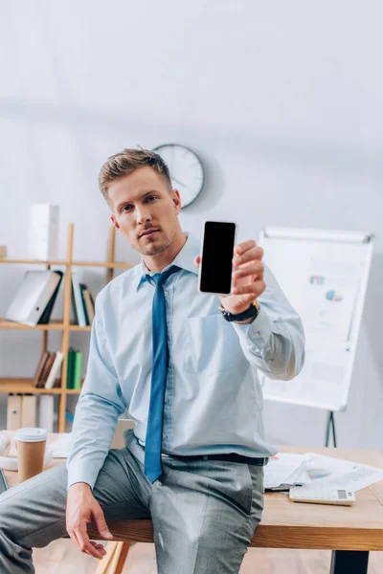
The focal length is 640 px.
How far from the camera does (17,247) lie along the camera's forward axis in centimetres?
361

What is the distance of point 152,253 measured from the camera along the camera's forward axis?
1.54 m

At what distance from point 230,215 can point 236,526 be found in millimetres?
2478

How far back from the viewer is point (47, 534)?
1410 millimetres

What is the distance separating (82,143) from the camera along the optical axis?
3611mm

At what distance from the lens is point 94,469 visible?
4.85ft

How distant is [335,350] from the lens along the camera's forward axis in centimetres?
305

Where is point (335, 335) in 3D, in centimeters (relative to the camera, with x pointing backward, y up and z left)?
(-306, -23, -69)

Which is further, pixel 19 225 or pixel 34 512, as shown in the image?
pixel 19 225

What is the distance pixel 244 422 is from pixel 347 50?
274 cm

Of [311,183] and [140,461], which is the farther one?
[311,183]

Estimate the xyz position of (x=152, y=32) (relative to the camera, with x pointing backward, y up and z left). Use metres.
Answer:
(-3.57, 1.42, 0.22)

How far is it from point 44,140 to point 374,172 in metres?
1.86

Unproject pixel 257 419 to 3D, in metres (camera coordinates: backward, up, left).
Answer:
(-1.48, -0.31, -0.15)

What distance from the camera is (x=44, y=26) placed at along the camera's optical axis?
3.58 meters

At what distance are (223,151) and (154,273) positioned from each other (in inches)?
85.2

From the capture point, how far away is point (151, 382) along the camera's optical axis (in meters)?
1.49

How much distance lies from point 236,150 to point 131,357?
2.28 metres

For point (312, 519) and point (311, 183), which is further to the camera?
point (311, 183)

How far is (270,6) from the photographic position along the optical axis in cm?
354

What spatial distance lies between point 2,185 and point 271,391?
187 cm
